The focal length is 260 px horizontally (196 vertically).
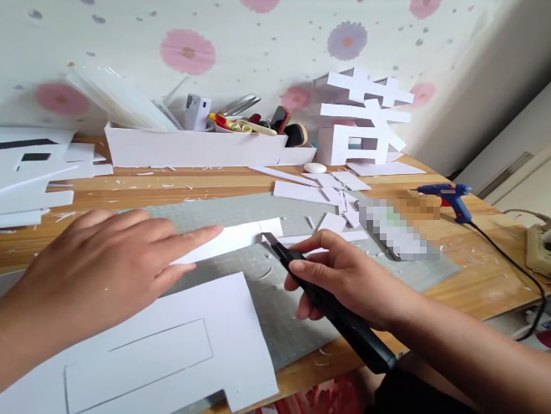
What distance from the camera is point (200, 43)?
0.443m

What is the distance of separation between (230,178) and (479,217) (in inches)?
21.73

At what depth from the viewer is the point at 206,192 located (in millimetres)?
459

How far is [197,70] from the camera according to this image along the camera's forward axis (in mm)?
486

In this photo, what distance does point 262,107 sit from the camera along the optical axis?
571 millimetres

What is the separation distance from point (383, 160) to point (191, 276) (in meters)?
0.551

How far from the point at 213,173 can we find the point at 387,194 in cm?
37.5

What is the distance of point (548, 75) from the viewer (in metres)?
0.644

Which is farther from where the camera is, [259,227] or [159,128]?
[159,128]

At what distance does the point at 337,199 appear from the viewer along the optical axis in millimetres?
492

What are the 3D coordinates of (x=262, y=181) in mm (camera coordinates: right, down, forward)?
(-25, -69, 515)

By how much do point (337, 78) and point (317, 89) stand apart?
0.063 meters

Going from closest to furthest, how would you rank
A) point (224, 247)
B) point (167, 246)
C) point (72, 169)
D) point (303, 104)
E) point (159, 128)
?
1. point (167, 246)
2. point (224, 247)
3. point (72, 169)
4. point (159, 128)
5. point (303, 104)

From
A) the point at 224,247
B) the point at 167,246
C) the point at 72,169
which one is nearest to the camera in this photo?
the point at 167,246

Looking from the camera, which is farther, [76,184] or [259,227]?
[76,184]

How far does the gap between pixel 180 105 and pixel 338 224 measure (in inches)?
17.79

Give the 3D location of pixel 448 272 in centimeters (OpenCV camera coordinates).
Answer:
(25.9, 13.0, 39.0)

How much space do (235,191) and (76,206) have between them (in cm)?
22.2

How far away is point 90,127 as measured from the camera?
541mm

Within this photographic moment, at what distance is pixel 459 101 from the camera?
0.706m

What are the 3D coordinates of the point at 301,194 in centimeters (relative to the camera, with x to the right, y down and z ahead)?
(5.0, -3.3, 49.0)

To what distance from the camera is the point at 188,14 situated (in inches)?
15.87
